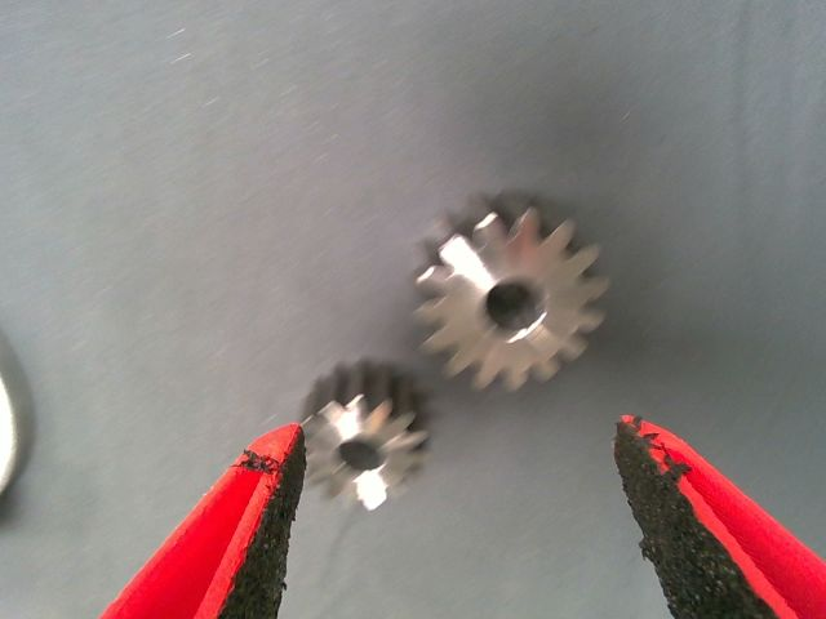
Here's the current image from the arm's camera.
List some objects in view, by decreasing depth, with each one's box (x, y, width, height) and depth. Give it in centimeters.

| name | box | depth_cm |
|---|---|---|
| silver metal gear | [302, 362, 126, 149] | 16.2 |
| silver metal gear | [417, 199, 191, 190] | 14.2 |

